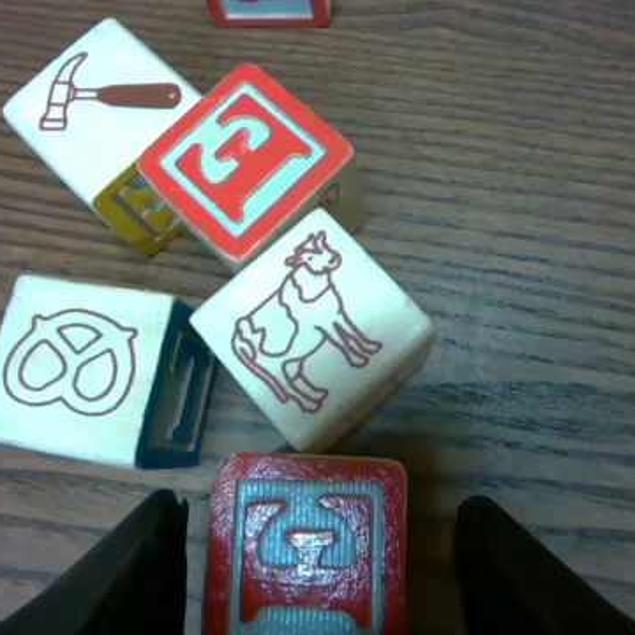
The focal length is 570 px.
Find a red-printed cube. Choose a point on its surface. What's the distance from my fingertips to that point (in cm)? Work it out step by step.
Where the fingertips would meet: pixel (335, 525), depth: about 9.5 cm
Red-printed cube: pixel (304, 563), depth: about 8.4 cm
Ahead = object depth - fingertip depth = 8.4 - 9.5 = -1.1 cm
Right of the fingertips: about -0.5 cm
Down from the fingertips: about 0.2 cm
Total distance = sqrt(ahead^2 + right^2 + down^2) = sqrt((-1.1)^2 + (-0.5)^2 + 0.2^2) = 1.2 cm
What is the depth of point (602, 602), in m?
0.062
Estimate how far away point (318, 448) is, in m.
0.094
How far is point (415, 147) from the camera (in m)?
0.132
